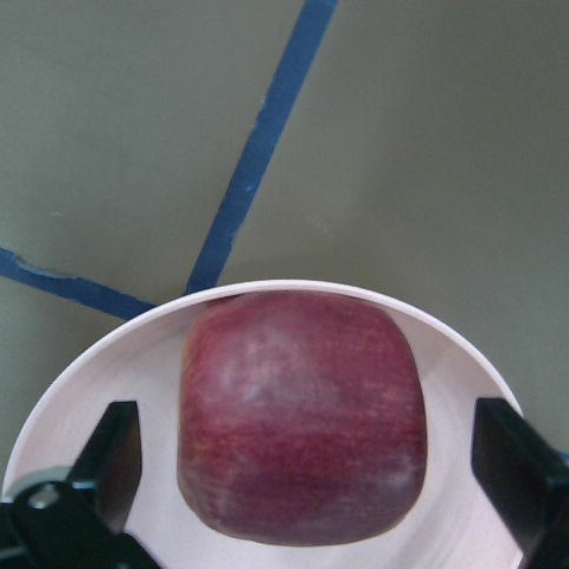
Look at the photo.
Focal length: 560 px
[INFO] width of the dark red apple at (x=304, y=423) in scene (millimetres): 63
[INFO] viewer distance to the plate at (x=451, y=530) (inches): 9.2
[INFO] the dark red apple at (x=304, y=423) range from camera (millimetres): 134
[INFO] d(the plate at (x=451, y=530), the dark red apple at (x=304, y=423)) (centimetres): 14.0
